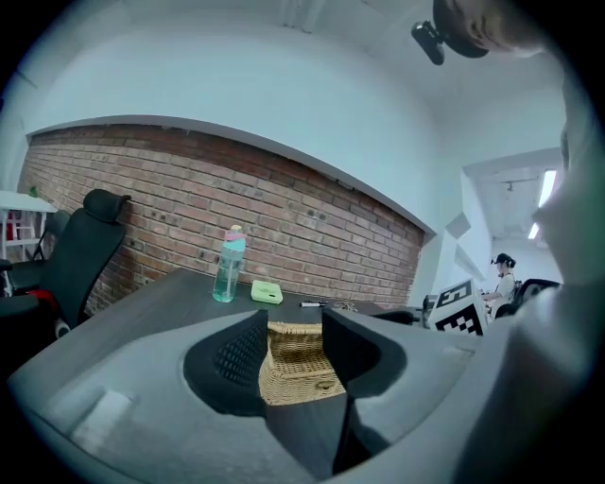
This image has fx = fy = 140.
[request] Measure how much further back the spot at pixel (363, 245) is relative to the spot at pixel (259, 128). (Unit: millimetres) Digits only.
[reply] 356
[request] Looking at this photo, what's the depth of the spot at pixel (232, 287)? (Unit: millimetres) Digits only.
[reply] 477
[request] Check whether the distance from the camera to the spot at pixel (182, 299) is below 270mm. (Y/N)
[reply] N
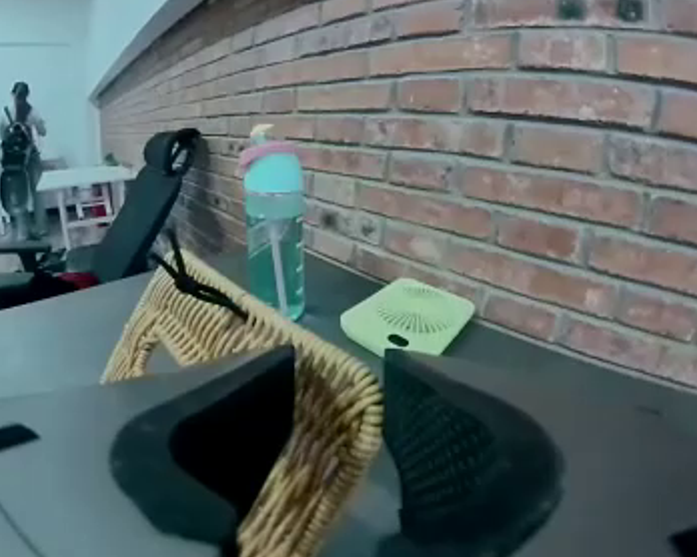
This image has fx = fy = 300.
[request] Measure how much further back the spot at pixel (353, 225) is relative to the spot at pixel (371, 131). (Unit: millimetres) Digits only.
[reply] 100
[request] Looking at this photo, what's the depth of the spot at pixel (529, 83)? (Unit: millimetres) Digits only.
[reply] 292
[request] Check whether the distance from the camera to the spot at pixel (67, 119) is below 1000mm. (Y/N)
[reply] N
